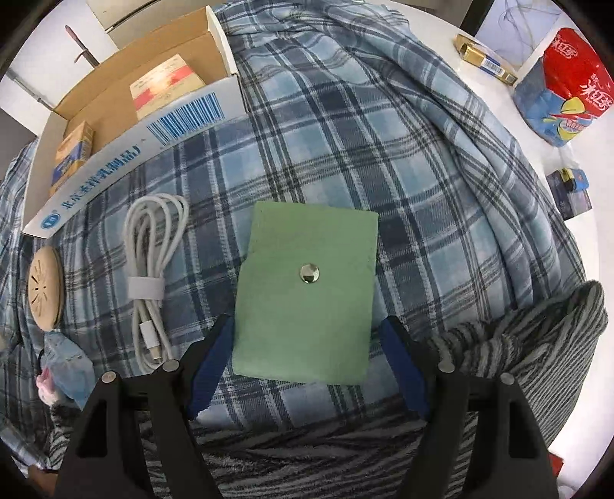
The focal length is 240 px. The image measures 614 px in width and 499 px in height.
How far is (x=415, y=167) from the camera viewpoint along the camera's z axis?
5.32 inches

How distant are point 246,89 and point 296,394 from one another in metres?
0.216

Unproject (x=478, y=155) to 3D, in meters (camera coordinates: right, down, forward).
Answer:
(0.112, -0.065, 0.112)

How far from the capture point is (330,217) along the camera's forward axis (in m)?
0.127

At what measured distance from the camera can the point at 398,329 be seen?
9.7 centimetres

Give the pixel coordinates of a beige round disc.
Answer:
(42, 284)

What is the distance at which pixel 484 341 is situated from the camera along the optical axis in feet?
0.332

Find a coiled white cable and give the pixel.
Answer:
[154, 261]

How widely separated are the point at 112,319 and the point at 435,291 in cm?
21.5

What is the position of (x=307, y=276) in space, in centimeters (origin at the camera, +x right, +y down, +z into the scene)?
(0.1, 1.0, 11.9)

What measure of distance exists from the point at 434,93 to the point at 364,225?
0.115 metres

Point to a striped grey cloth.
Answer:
(518,365)

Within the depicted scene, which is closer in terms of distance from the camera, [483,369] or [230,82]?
[483,369]

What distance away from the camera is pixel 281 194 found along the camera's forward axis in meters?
0.134

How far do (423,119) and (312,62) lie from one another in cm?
10.5

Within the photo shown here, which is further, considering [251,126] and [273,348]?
[251,126]

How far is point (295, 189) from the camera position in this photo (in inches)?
5.28

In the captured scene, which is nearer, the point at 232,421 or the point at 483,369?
the point at 483,369

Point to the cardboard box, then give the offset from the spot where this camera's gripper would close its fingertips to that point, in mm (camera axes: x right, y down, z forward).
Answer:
(115, 154), offset (-132, -107, -18)

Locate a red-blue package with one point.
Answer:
[564,88]

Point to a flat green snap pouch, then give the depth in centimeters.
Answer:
[307, 292], 11.8 centimeters

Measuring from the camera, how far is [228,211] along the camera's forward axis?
0.133 m

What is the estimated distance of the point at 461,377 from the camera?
61 millimetres
